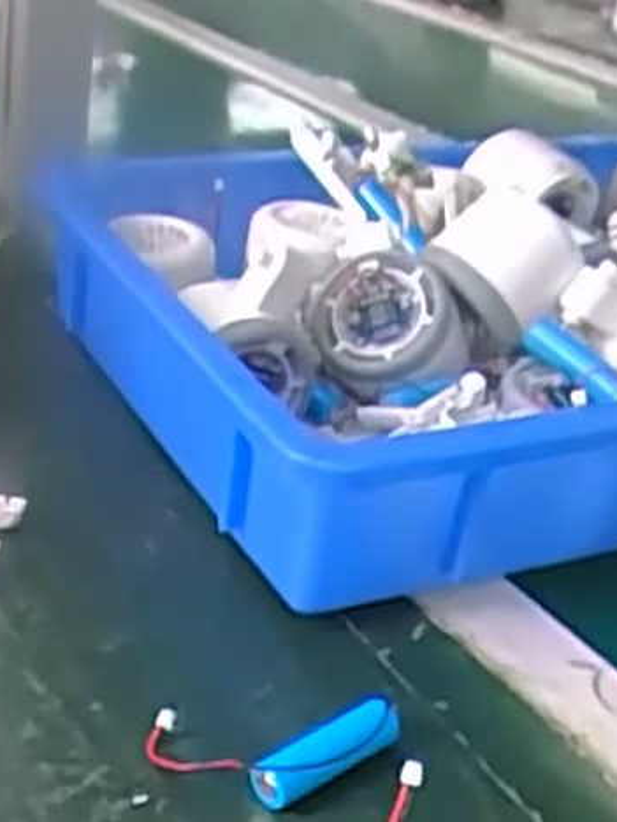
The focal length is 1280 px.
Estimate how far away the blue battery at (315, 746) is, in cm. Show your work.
Edges: (254, 795), (396, 710)
Physical size ≈ 4.9 cm
Size in pixels = √((396 − 254)² + (795 − 710)²) = 165 px
Distance = focal length × physical size / size in pixels = 1280 × 4.9 / 165 = 38.0 cm
